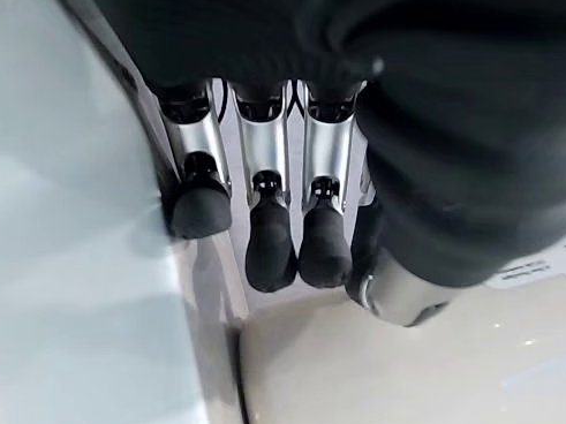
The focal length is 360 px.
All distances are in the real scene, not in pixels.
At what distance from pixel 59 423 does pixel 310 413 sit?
79mm

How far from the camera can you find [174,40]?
0.075 m

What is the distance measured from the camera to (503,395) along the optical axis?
4.52 inches

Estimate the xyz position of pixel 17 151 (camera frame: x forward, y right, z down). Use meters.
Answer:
(0.066, -0.045, -0.010)

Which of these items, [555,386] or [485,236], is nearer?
[485,236]

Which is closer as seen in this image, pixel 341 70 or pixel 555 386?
pixel 341 70

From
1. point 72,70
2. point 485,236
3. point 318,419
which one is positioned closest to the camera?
point 485,236

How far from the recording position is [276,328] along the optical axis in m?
0.135

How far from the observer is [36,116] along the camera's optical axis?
7.3 centimetres

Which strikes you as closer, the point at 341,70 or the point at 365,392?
the point at 341,70

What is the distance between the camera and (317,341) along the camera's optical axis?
0.130 m

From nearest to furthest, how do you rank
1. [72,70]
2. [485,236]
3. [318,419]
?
[485,236] < [72,70] < [318,419]

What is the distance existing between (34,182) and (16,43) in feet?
0.091

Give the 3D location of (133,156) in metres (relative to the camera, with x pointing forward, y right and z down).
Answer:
(0.103, -0.040, -0.015)

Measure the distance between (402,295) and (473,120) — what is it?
0.173ft

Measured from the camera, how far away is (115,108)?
0.335 ft

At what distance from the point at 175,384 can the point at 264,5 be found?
8.3cm

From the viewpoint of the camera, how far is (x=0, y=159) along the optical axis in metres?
0.063

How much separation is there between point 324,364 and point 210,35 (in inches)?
4.17

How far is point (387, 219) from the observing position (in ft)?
0.267

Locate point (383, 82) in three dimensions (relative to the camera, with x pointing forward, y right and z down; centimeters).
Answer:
(6.3, 1.7, -2.2)

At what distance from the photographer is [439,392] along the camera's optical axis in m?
0.116
